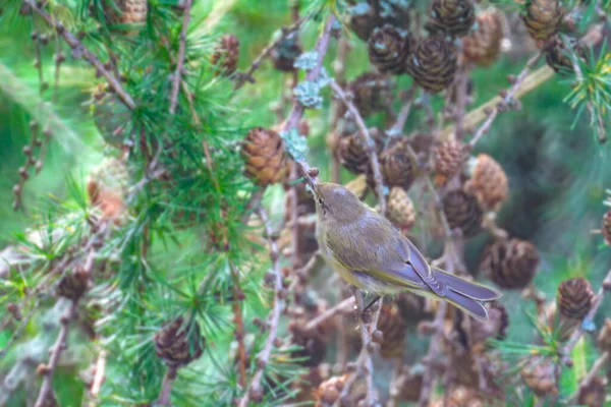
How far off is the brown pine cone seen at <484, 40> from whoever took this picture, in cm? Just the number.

57.7

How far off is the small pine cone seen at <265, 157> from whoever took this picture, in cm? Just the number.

49.7

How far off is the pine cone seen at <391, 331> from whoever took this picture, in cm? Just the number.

55.9

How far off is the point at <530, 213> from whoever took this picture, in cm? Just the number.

69.3

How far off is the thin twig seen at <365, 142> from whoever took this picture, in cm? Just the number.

50.8

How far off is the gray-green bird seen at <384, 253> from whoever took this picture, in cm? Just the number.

50.2

